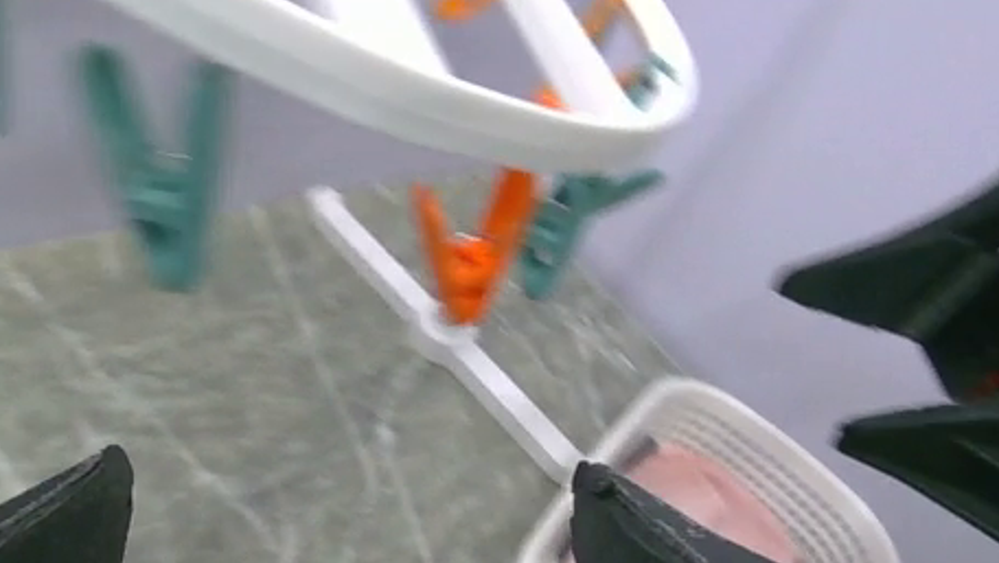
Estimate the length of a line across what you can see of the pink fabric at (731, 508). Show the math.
Actual size ~ 14.3 cm
Edge pixels: (648, 454), (798, 553)
Apparent size = sqrt((798 - 648)**2 + (553 - 454)**2) = 180 px
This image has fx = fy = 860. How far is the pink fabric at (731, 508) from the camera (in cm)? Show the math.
Depth = focal length * actual size / apparent size = 860 * 14.3 / 180 = 68.3 cm
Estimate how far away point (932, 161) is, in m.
0.716
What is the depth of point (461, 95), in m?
0.177
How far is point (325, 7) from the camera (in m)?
0.189
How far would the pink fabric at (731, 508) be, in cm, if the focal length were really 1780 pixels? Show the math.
Depth = focal length * actual size / apparent size = 1780 * 14.3 / 180 = 141.4 cm
